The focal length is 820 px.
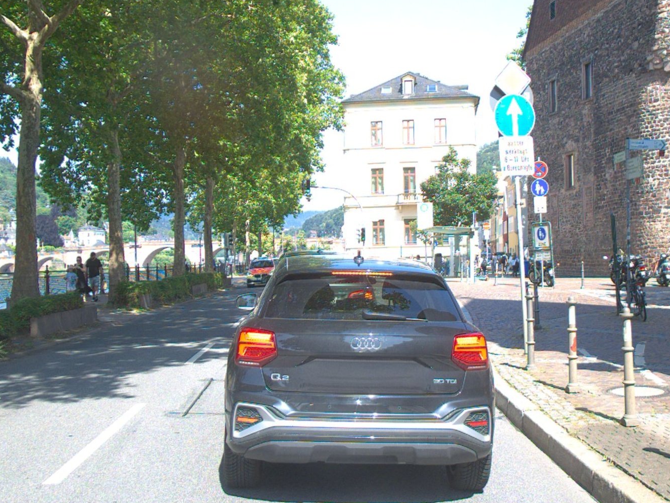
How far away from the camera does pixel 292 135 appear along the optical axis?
36884mm

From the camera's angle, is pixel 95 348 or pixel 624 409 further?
pixel 95 348

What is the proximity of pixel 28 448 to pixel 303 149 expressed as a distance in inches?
1444

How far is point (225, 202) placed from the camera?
70148mm

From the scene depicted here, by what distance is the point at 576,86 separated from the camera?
47.7 m

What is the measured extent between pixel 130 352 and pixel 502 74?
7.41 meters

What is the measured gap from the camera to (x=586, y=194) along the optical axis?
46744 mm

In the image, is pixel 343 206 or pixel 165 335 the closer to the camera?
pixel 165 335

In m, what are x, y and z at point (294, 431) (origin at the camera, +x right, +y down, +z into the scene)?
(-0.25, 1.03, 4.89)

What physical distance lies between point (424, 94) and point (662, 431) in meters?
64.3

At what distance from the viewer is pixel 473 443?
4887 millimetres

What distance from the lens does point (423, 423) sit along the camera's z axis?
4.83 m

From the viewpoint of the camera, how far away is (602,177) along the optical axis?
44.5m

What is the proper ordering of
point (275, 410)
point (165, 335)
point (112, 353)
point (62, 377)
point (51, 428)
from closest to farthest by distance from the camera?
point (275, 410) < point (51, 428) < point (62, 377) < point (112, 353) < point (165, 335)

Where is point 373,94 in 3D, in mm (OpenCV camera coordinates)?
(3294, -12776, 69940)

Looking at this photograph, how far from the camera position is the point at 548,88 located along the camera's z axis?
51851 millimetres

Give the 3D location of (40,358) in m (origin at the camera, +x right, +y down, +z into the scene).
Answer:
(-4.98, 1.72, 13.77)

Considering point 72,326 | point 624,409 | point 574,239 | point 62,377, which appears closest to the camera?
point 624,409

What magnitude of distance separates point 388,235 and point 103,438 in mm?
62325

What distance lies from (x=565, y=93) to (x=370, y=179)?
22946mm

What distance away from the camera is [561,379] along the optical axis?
881 cm

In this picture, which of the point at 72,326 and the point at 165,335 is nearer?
the point at 165,335

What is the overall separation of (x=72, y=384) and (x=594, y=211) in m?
39.8
